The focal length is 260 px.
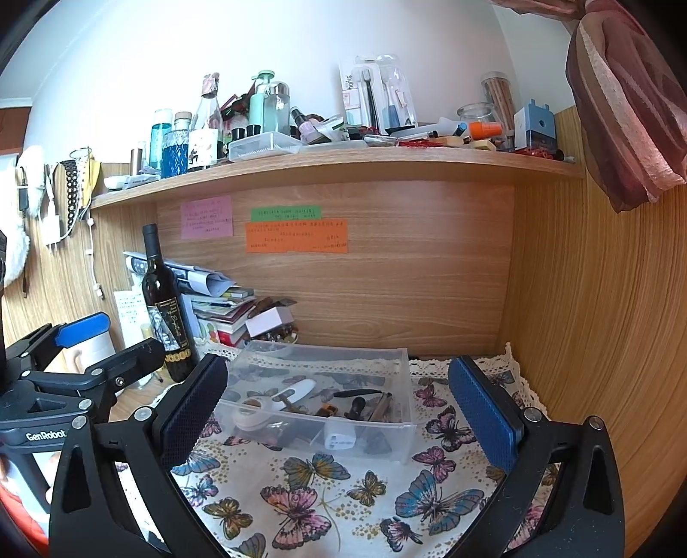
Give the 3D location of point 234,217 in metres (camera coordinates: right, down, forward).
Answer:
(-0.210, -0.138, 0.501)

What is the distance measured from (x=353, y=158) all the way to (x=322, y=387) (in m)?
0.34

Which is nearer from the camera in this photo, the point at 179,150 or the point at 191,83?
the point at 179,150

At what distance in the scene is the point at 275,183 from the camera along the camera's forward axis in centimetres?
40.6

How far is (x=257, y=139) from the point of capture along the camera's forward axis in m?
0.23

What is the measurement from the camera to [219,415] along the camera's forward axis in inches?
11.47

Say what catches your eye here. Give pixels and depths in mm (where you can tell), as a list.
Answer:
- white tube (301,388): 389 mm
- white plug (339,440): 265 mm
- butterfly cloth (326,485): 234 mm
- dark wine bottle (165,309): 373 mm
- clear plastic bin (387,356)

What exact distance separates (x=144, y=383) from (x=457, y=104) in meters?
0.81

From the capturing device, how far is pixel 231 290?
51.7cm

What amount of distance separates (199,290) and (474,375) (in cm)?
46.2

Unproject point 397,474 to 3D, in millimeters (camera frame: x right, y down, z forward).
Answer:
(70, 220, 244)

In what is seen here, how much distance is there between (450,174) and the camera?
0.32 m

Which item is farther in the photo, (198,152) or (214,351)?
(214,351)

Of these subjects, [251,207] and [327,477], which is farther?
[251,207]

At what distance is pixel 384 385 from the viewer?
0.41m

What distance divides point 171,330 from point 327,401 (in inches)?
11.27

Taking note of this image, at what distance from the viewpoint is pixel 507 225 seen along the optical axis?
407mm

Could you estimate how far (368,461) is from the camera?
268 millimetres
